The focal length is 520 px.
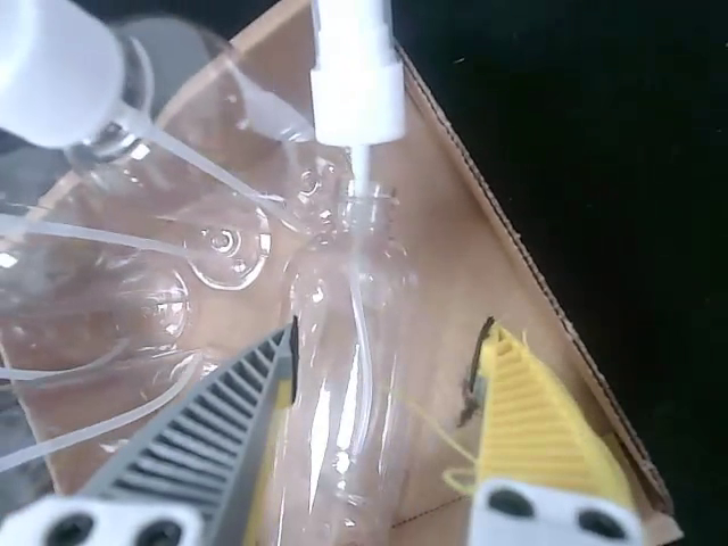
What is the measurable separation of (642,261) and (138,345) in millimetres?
189

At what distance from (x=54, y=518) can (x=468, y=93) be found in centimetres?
15.9

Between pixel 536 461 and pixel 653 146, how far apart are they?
0.113 meters

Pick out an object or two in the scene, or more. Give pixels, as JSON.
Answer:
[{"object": "clear bottle", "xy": [341, 377]}]

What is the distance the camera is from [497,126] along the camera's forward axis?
169mm

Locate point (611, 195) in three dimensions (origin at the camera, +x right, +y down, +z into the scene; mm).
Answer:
(79, -21, 157)

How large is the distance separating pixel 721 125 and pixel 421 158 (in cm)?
8.7

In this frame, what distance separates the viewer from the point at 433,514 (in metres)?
0.171

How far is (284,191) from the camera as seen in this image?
18.9 cm

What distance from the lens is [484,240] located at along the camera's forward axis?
16.8 cm

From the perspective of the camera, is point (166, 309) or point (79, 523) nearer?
point (79, 523)

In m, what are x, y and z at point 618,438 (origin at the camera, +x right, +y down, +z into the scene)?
(0.076, 0.049, 0.147)

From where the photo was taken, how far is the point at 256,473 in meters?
0.095

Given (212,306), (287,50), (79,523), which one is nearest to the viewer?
(79,523)

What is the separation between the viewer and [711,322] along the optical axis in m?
0.147

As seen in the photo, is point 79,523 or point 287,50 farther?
point 287,50

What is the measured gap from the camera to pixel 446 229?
0.172m

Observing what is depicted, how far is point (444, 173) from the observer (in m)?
0.173
